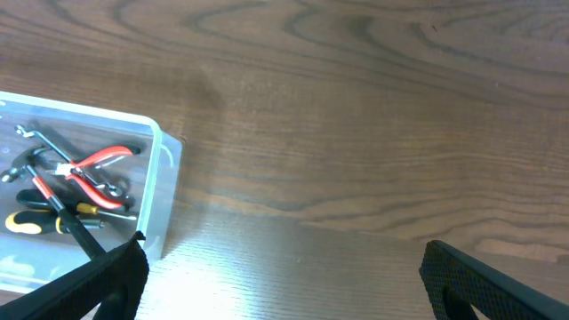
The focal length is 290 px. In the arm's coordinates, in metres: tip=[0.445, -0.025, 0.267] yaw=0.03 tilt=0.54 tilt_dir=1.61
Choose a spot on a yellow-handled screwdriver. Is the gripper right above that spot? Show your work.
Yellow-handled screwdriver: at (30, 198)
Going straight down, the gripper lands at: (284, 211)
Offset right in the picture ≈ -0.316 m
Offset up in the picture ≈ 0.013 m
Picture right, in the arm's axes = (cos(yaw), sin(yaw)) = (cos(0.03), sin(0.03)) = (1.000, 0.030)
Picture up, in the arm's axes = (-sin(yaw), cos(yaw)) = (-0.030, 1.000)
Move = offset right × picture right + offset up × picture up = -0.316 × (1.000, 0.030) + 0.013 × (-0.030, 1.000) = (-0.316, 0.004) m
New position = tip + move = (0.445, -0.025) + (-0.316, 0.004) = (0.129, -0.021) m
Length of the move = √((-0.316)² + 0.004²) = 0.316 m
Lined up (within 0.02 m)? 0.316 ≥ 0.02, so no
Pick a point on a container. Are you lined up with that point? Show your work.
Container: at (87, 129)
Going straight down, the gripper lands at: (284, 211)
Offset right in the picture ≈ -0.266 m
Offset up in the picture ≈ 0.106 m
Picture right, in the arm's axes = (cos(yaw), sin(yaw)) = (cos(0.03), sin(0.03)) = (1.000, 0.030)
Picture up, in the arm's axes = (-sin(yaw), cos(yaw)) = (-0.030, 1.000)
Move = offset right × picture right + offset up × picture up = -0.266 × (1.000, 0.030) + 0.106 × (-0.030, 1.000) = (-0.269, 0.098) m
New position = tip + move = (0.445, -0.025) + (-0.269, 0.098) = (0.176, 0.073) m
Length of the move = √((-0.269)² + 0.098²) = 0.286 m
Lined up (within 0.02 m)? 0.286 ≥ 0.02, so no
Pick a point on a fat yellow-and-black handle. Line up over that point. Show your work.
Fat yellow-and-black handle: at (28, 221)
Going straight down, the gripper lands at: (284, 211)
Offset right in the picture ≈ -0.313 m
Offset up in the picture ≈ -0.015 m
Picture right, in the arm's axes = (cos(yaw), sin(yaw)) = (cos(0.03), sin(0.03)) = (1.000, 0.030)
Picture up, in the arm's axes = (-sin(yaw), cos(yaw)) = (-0.030, 1.000)
Move = offset right × picture right + offset up × picture up = -0.313 × (1.000, 0.030) + (-0.015) × (-0.030, 1.000) = (-0.313, -0.024) m
New position = tip + move = (0.445, -0.025) + (-0.313, -0.024) = (0.132, -0.049) m
Length of the move = √((-0.313)² + (-0.024)²) = 0.314 m
Lined up already (within 0.02 m)? 0.314 ≥ 0.02, so no
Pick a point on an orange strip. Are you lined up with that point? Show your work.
Orange strip: at (40, 183)
Going straight down, the gripper lands at: (284, 211)
Offset right in the picture ≈ -0.302 m
Offset up in the picture ≈ 0.032 m
Picture right, in the arm's axes = (cos(yaw), sin(yaw)) = (cos(0.03), sin(0.03)) = (1.000, 0.030)
Picture up, in the arm's axes = (-sin(yaw), cos(yaw)) = (-0.030, 1.000)
Move = offset right × picture right + offset up × picture up = -0.302 × (1.000, 0.030) + 0.032 × (-0.030, 1.000) = (-0.303, 0.023) m
New position = tip + move = (0.445, -0.025) + (-0.303, 0.023) = (0.142, -0.002) m
Length of the move = √((-0.303)² + 0.023²) = 0.304 m
Lined up (within 0.02 m)? 0.304 ≥ 0.02, so no
